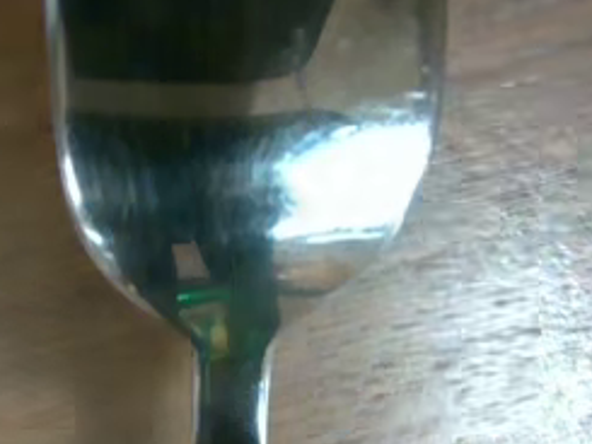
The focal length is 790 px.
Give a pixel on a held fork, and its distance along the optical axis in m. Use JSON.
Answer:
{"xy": [242, 104], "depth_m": 0.072}

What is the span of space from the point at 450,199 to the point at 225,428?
41 millimetres

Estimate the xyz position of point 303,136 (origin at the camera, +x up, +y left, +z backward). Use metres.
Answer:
(0.008, 0.000, -0.074)

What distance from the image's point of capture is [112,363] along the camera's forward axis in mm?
105

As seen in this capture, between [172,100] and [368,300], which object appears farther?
[368,300]

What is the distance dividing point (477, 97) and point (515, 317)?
0.033 m

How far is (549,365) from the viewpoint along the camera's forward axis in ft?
0.383

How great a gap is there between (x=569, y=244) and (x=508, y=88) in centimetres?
2.5

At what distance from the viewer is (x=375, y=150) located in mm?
76

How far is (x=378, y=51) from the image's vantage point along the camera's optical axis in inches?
2.92

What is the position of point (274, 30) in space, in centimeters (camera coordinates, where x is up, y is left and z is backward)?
(1.7, 0.2, -7.2)

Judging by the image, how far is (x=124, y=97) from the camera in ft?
0.236

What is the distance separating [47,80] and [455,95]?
4.7cm

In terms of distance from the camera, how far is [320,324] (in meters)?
0.107

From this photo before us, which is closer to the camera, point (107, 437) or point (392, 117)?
point (392, 117)

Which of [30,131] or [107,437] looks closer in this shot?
[30,131]

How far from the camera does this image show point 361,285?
105 mm

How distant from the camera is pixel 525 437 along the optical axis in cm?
12.3
